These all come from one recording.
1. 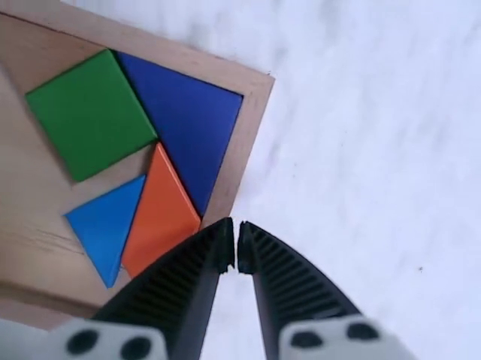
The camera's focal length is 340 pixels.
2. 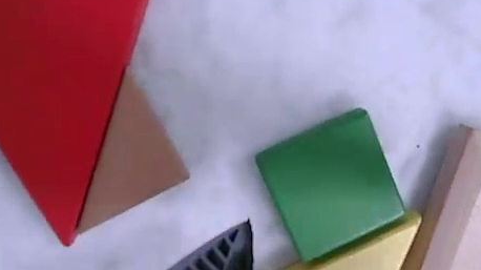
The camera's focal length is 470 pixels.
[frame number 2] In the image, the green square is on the right.
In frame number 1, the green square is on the left.
